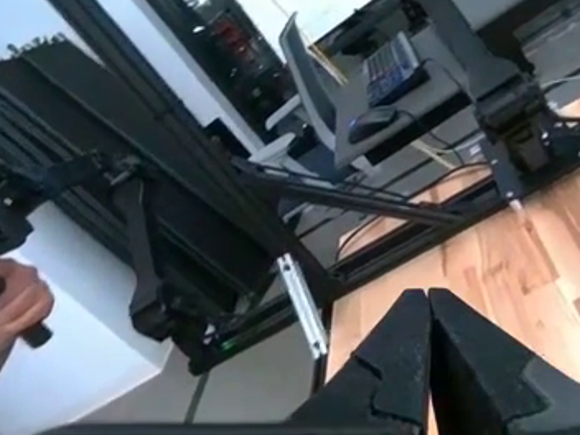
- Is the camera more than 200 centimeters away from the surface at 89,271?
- Yep.
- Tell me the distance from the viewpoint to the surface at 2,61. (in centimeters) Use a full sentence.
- The estimated depth of the surface at 2,61 from the camera is 313.0 centimeters.
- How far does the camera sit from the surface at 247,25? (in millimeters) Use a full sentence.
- The estimated depth of the surface at 247,25 from the camera is 3723 millimeters.
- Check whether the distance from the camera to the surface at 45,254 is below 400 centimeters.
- Yep.
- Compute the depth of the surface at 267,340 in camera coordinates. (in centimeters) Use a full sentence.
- In camera coordinates, the surface at 267,340 has a depth of 91.0 centimeters.
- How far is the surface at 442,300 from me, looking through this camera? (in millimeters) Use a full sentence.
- In this image, the depth of the surface at 442,300 is roughly 95 millimeters.
